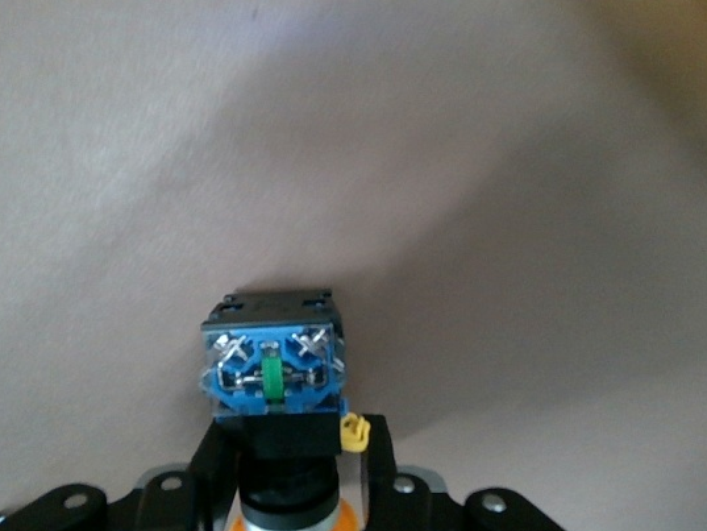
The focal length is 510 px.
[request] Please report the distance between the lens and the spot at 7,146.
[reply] ~14.2cm
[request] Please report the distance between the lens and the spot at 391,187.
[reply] ~15.0cm
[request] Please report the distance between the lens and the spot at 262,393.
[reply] ~13.1cm
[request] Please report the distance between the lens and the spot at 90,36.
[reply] ~13.5cm
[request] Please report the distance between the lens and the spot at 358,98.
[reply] ~14.3cm
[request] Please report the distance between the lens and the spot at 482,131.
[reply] ~14.7cm
